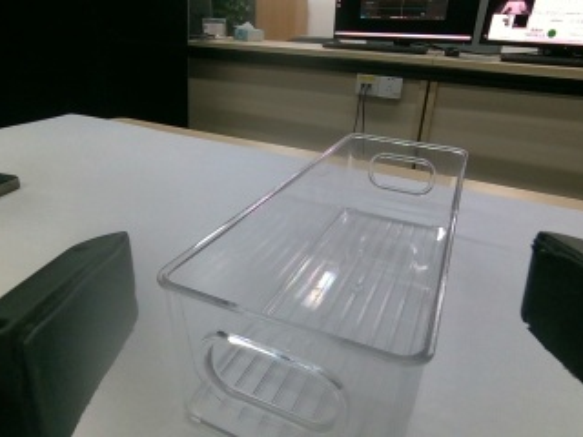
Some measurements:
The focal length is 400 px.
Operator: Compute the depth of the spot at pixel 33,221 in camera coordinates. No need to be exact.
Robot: 33 centimetres
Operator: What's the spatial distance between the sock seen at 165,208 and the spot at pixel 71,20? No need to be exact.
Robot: Sock not visible
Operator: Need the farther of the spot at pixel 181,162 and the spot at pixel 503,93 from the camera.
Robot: The spot at pixel 503,93
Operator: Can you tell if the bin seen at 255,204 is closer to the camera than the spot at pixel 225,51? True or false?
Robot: True
